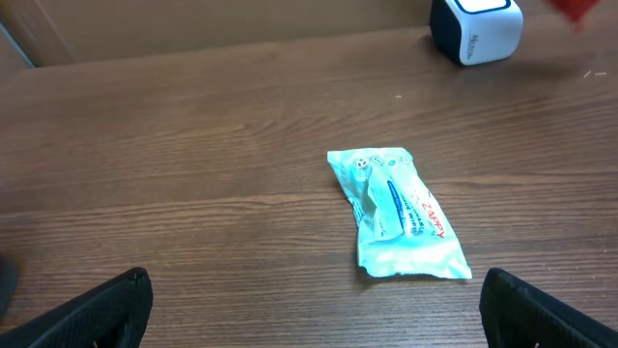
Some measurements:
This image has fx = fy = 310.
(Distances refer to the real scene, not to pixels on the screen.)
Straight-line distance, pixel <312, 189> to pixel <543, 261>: 195 millimetres.
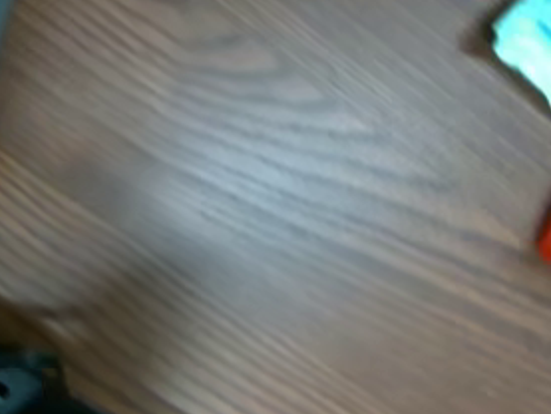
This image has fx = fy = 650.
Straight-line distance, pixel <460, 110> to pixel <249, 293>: 153 millimetres.
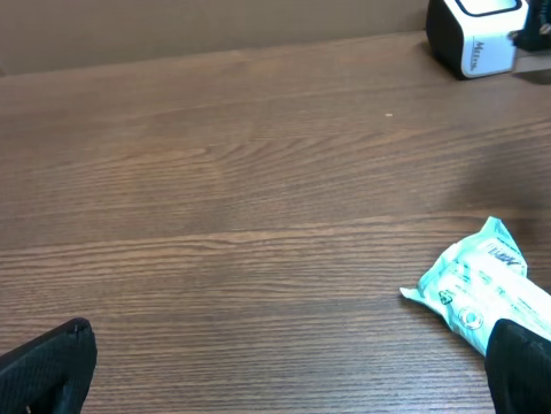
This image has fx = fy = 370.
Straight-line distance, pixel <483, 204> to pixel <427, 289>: 113 millimetres.
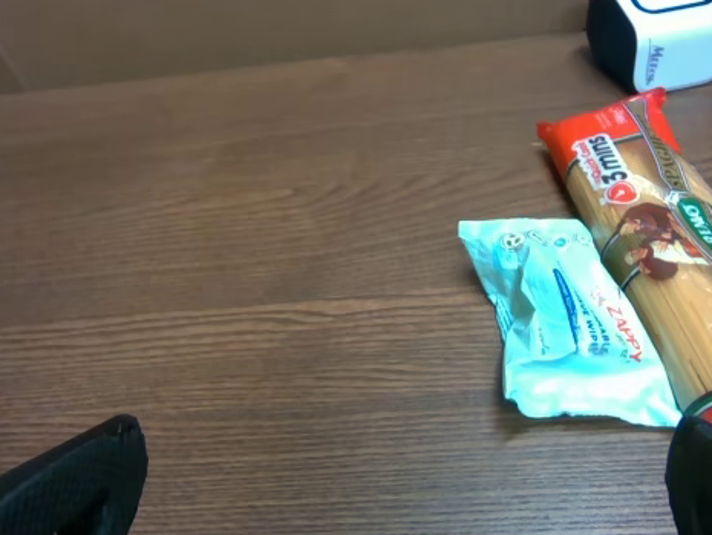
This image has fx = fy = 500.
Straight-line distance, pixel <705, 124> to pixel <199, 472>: 442 millimetres.
